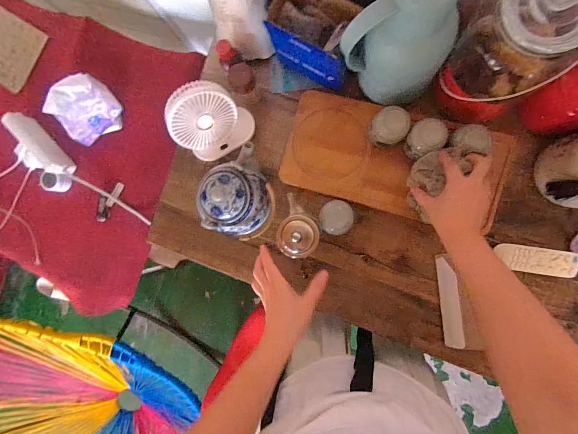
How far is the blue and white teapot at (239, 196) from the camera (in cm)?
58.5
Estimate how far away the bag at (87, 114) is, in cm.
75.4
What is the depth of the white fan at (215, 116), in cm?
57.3
